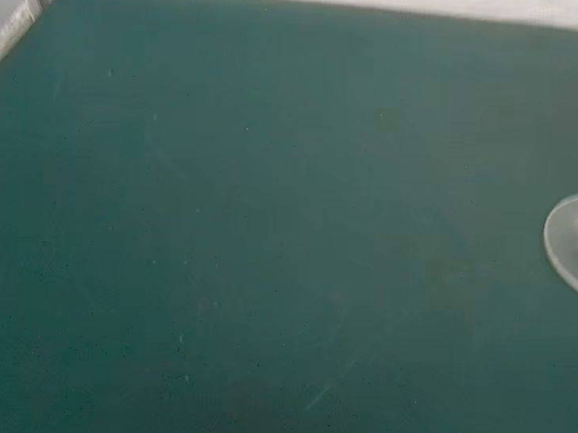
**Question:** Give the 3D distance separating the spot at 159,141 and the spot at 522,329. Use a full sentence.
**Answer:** The spot at 522,329 lies at a distance from the spot at 159,141 of about 21.8 cm.

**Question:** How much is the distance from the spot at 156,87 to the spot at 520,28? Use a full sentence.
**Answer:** From the spot at 156,87 to the spot at 520,28 it is 26.4 cm.

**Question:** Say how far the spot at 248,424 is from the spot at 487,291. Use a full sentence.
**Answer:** The Euclidean distance from the spot at 248,424 to the spot at 487,291 measures 12.3 cm.

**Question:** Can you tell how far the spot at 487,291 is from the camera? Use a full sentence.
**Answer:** In this image, the depth of the spot at 487,291 is roughly 24.4 cm.

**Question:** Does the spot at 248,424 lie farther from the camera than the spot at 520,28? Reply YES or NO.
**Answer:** NO

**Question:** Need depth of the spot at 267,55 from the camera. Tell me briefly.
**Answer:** The spot at 267,55 is at a depth of 37.7 cm.

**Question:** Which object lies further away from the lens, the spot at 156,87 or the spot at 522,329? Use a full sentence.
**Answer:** Comparing the spot at 156,87 with the spot at 522,329, the object at greater depth is the spot at 156,87.

